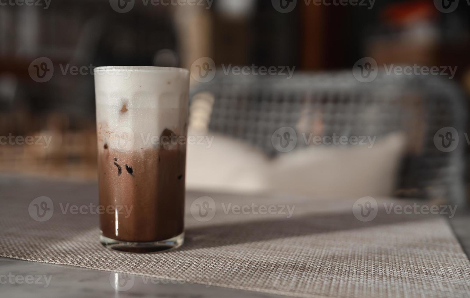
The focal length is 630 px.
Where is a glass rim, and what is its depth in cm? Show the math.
Pixel: (141, 68)
Endpoints: (94, 68), (189, 71)
Size in pixels = √((189 − 94)² + (71 − 68)²) = 95 px
Actual size ≈ 7.3 cm
Distance = focal length × actual size ÷ size in pixels = 630 × 7.3 ÷ 95 = 48.4 cm
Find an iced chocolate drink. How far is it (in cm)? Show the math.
Pixel: (141, 156)
Endpoints: (141, 66), (142, 252)
Size in pixels = √((142 − 141)² + (252 − 66)²) = 186 px
Actual size ≈ 14.6 cm
Distance = focal length × actual size ÷ size in pixels = 630 × 14.6 ÷ 186 = 49.5 cm
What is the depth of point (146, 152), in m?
0.491
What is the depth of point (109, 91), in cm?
49.0
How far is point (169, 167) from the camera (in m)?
0.501
